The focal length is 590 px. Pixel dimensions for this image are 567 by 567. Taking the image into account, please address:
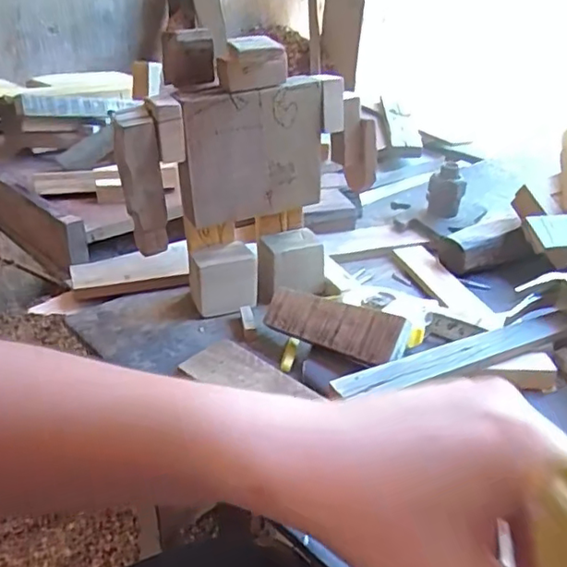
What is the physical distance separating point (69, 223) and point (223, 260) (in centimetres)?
16.9

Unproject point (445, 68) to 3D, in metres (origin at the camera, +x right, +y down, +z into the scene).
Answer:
(0.447, -0.592, 1.623)

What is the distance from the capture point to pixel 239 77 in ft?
1.358

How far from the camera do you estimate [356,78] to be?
4.604 feet

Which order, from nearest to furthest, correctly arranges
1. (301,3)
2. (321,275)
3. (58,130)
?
1. (321,275)
2. (58,130)
3. (301,3)

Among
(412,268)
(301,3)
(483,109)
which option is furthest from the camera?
(483,109)

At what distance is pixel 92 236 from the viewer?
0.563 m

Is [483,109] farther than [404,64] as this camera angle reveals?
Yes

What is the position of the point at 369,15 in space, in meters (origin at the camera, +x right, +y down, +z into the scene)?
(0.198, -0.614, 1.346)

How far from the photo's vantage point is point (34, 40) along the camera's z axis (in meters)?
1.086

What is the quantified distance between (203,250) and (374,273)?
0.551 feet

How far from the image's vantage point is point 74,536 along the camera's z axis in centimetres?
103.1

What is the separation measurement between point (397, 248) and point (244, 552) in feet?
1.043

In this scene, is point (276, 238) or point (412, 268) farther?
point (412, 268)

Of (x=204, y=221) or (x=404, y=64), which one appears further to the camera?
(x=404, y=64)

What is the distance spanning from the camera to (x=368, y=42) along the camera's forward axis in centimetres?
138.7

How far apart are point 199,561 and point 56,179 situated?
403 millimetres

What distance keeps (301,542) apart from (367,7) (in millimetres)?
1278

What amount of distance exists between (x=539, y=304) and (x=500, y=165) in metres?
0.452

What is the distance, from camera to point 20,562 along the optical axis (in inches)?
39.68

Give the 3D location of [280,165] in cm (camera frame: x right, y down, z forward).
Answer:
(-0.3, -9.2, 46.0)

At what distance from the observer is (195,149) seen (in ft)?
1.382

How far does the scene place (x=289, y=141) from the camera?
45.5cm
